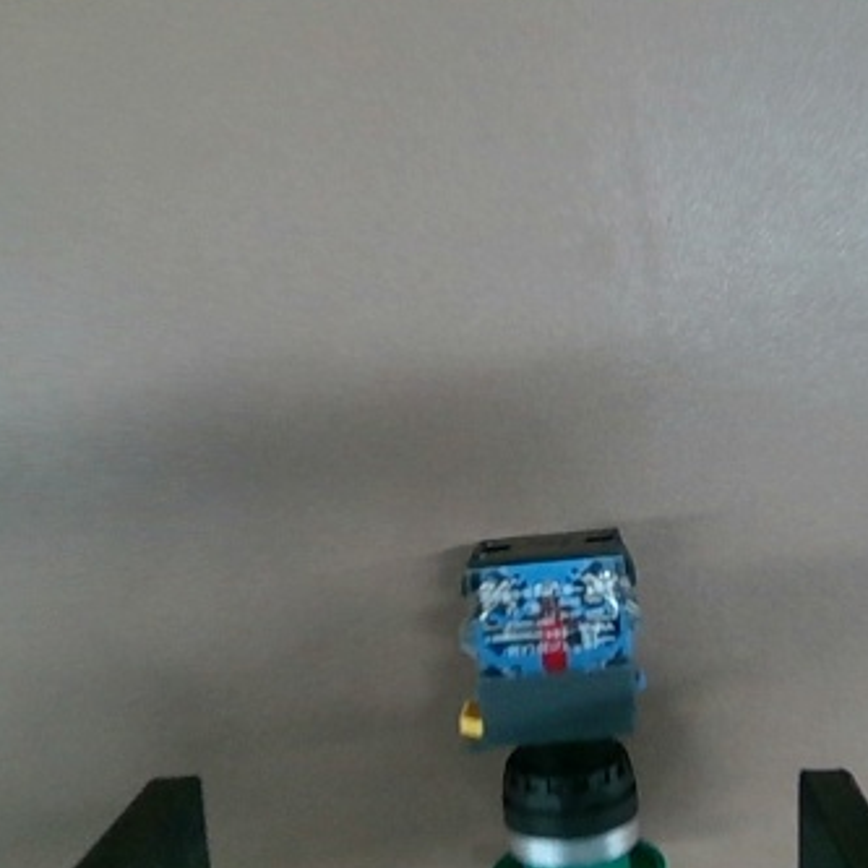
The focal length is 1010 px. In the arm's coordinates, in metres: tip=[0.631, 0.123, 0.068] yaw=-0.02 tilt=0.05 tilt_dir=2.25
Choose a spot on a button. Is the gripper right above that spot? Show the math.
Button: at (556, 712)
Spot straight below the gripper: (521, 697)
Error right in the image ≈ 0.007 m
Error up in the image ≈ -0.004 m
Image right, in the arm's axes = (cos(yaw), sin(yaw)) = (cos(-0.02), sin(-0.02)) = (1.000, -0.020)
Image up, in the arm's axes = (-sin(yaw), cos(yaw)) = (0.020, 1.000)
Move = error right · image right + error up · image up = 0.007 · (1.000, -0.020) + (-0.004) · (0.020, 1.000) = (0.007, -0.004) m
New position = tip + move = (0.631, 0.123) + (0.007, -0.004) = (0.638, 0.119) m
Distance to move = √(0.007² + (-0.004)²) = 0.008 m
Lined up (within 0.02 m)? 0.008 < 0.02, so yes
